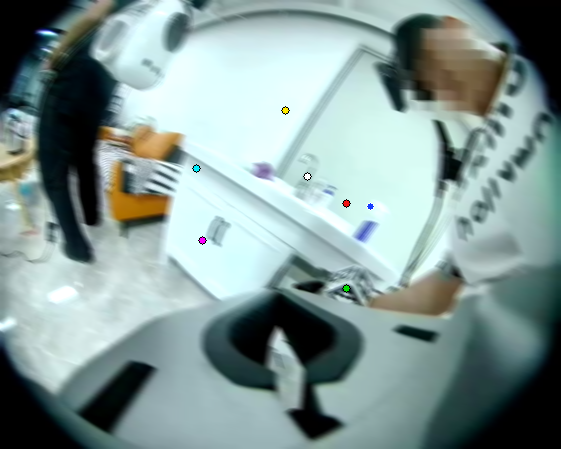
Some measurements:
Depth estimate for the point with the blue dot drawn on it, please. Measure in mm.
921 millimetres
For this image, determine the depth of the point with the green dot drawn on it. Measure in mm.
218 millimetres
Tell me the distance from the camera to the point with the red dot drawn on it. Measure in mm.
965 millimetres
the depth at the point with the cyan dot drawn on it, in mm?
495 millimetres
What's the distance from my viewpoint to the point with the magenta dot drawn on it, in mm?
563 millimetres
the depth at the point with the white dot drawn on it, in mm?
768 millimetres
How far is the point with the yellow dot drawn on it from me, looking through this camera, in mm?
776 millimetres
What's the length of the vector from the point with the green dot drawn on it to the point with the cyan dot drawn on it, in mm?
661 millimetres
